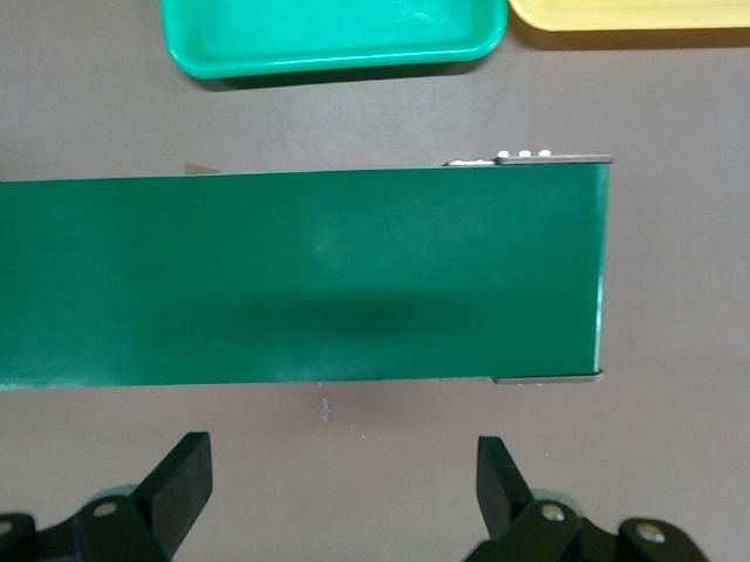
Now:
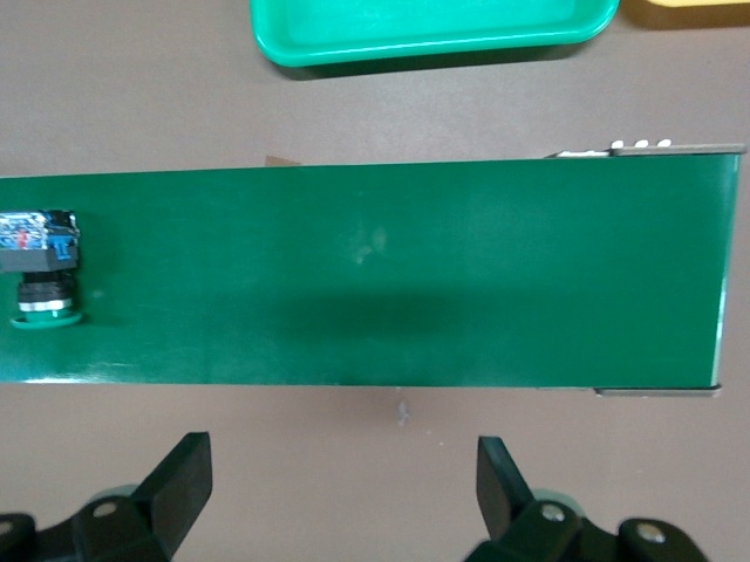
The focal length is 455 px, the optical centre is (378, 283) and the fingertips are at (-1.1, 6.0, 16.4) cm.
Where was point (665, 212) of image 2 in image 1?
[547, 216]
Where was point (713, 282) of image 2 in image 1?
[591, 279]
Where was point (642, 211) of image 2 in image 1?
[528, 215]
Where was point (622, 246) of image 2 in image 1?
[512, 247]
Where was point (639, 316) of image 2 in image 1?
[529, 311]
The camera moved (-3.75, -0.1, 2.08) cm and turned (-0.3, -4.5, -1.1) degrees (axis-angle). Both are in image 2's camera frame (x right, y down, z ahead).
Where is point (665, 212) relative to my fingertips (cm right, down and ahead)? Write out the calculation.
In image 1: (547, 216)
Lens distortion: small
Corrected for the turn = (547, 216) rotated by (0.3, 4.5, 1.1) degrees = (590, 215)
Shift in x = 590 − 665 = -75 px
Pixels from centre = 590 − 378 = 212 px
Depth = (focal length × move right − pixels from centre × move ahead) / shift = (455 × (-3.75) − 212 × 2.08) / (-75) = (-1706.25 − 440.96) / (-75) = -2147.21 / (-75) = 28.6 cm
Right of the camera ≈ 18.2 cm
Down from the camera ≈ -4.5 cm
From the fingertips = (right, down, depth) − fingertips = (18.2, -4.5, 28.6) − (-1.1, 6.0, 16.4) = (19.3, -10.5, 12.2) cm
Between the fingers? no
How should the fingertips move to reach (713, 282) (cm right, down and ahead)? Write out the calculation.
In image 1: (591, 279)
Lens distortion: small
Corrected for the turn = (591, 279) rotated by (0.3, 4.5, 1.1) degrees = (636, 281)
Shift in x = 636 − 713 = -77 px
Pixels from centre = 636 − 378 = 258 px
Depth = (focal length × move right − pixels from centre × move ahead) / shift = (455 × (-3.75) − 258 × 2.08) / (-77) = (-1706.25 − 536.64) / (-77) = -2242.89 / (-77) = 29.1 cm
Right of the camera ≈ 21.7 cm
Down from the camera ≈ 0.0 cm
From the fingertips = (right, down, depth) − fingertips = (21.7, 0.0, 29.1) − (-1.1, 6.0, 16.4) = (22.8, -6.0, 12.7) cm
Between the fingers? no
